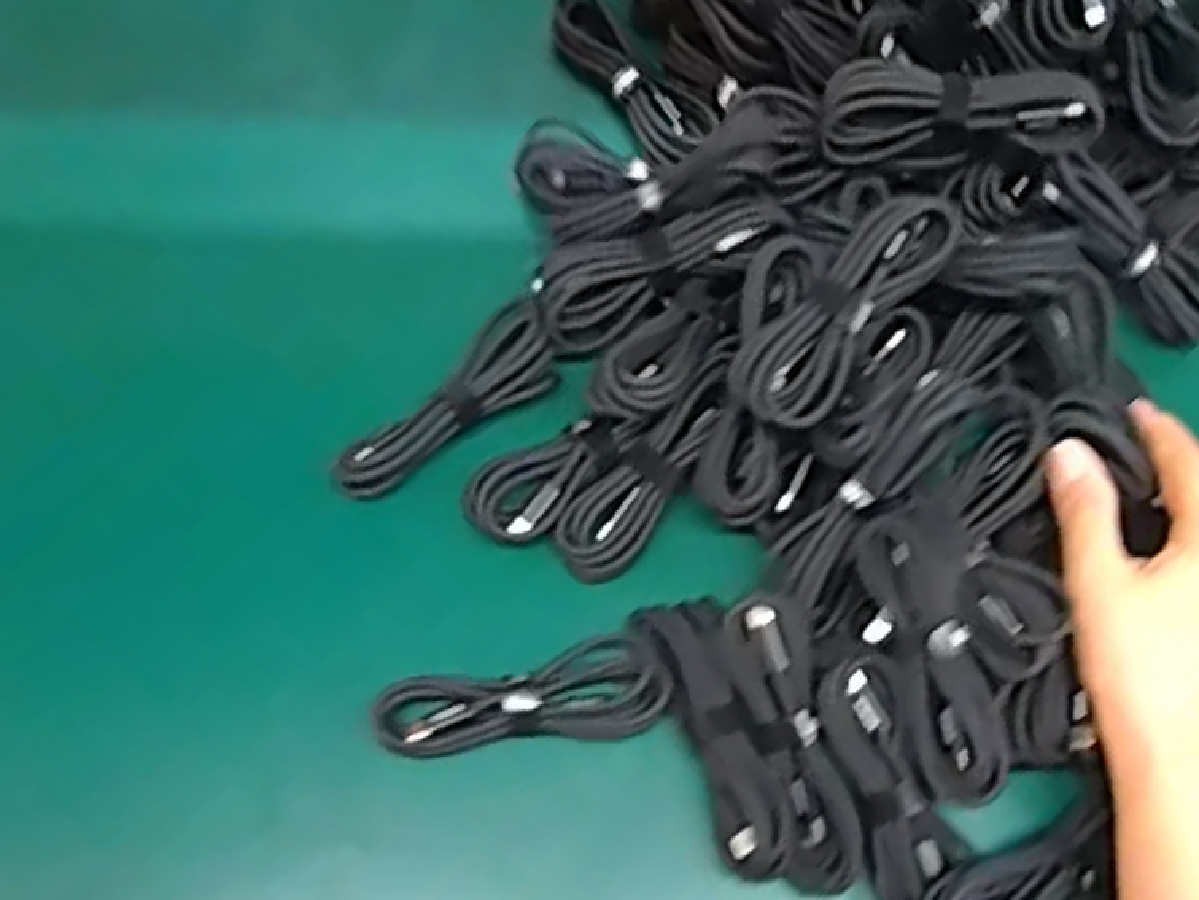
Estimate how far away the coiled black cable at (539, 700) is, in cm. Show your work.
Endpoints: (375, 738), (668, 675)
Physical size ~ 11.6 cm
Size in the image = sqrt((668 - 375)**2 + (738 - 675)**2) = 300 px
Focal length ~ 1170 px
Distance = focal length * physical size / size in the image = 1170 * 11.6 / 300 = 45.2 cm
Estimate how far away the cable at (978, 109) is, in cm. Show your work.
Endpoints: (818, 115), (1105, 113)
Physical size ~ 11.7 cm
Size in the image = sqrt((1105 - 818)**2 + (115 - 113)**2) = 287 px
Distance = focal length * physical size / size in the image = 1170 * 11.7 / 287 = 47.7 cm
